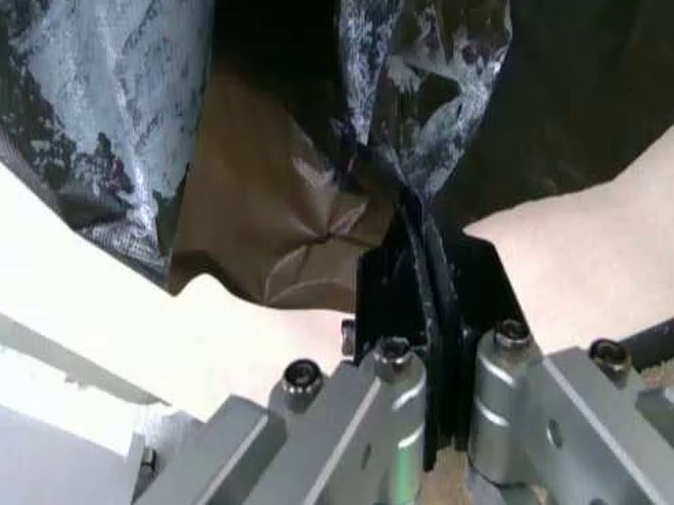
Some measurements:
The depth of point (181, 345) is 50.7 cm.
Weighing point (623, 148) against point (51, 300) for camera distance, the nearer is point (623, 148).
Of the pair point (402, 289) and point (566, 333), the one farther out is point (566, 333).
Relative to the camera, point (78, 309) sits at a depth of 47.6 cm.
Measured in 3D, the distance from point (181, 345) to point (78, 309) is 10.4 cm.
